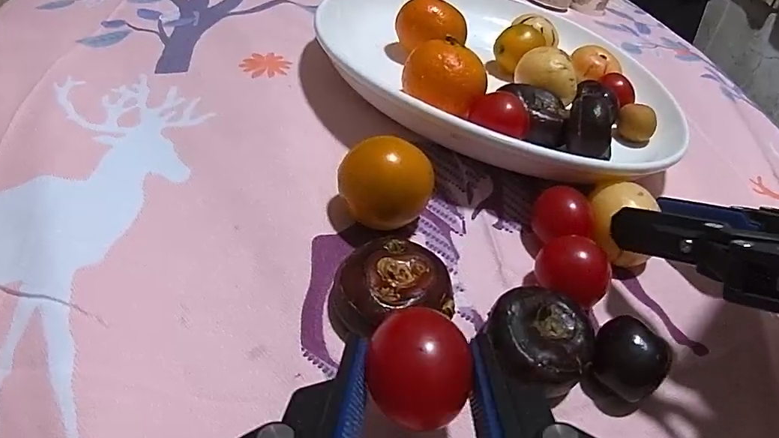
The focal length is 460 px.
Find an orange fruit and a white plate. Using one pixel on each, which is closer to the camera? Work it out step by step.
Orange fruit: at (445, 75), depth ≈ 22.1 cm
White plate: at (354, 21), depth ≈ 29.3 cm
Compare the depths: 22.1 < 29.3
Closer to the camera: orange fruit
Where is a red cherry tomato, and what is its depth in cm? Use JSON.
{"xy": [420, 359], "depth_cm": 10.5}
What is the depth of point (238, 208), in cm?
18.5
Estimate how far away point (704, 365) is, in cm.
17.6
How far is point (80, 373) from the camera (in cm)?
11.2
